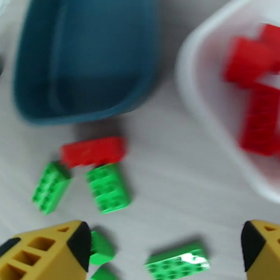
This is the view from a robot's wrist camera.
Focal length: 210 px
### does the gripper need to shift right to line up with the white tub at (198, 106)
Yep

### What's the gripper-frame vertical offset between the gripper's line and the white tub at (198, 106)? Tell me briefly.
Looks like 3.4 centimeters up.

